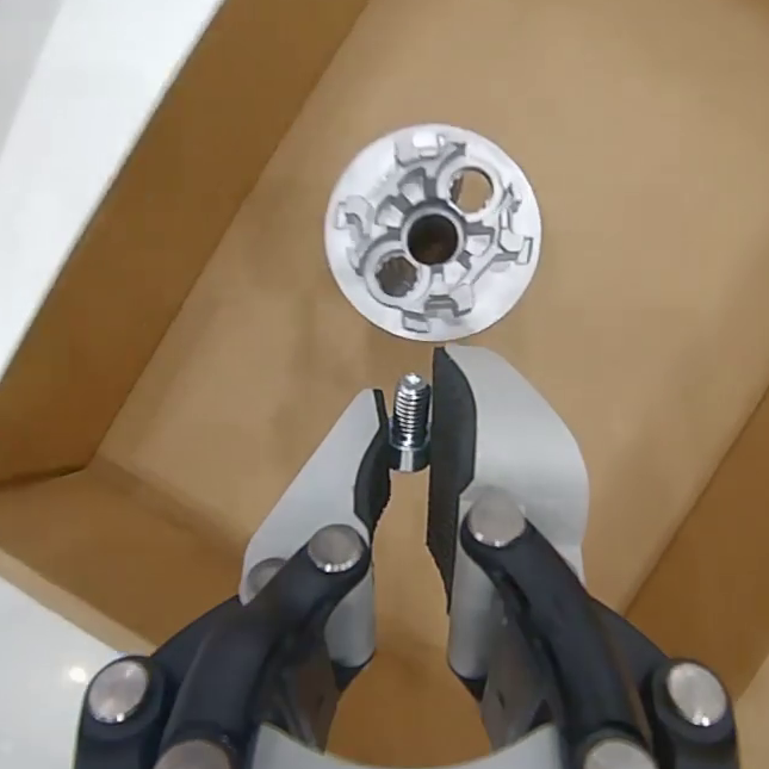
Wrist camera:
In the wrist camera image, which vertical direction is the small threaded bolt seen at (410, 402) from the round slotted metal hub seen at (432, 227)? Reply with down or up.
Down.
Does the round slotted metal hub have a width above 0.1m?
No.
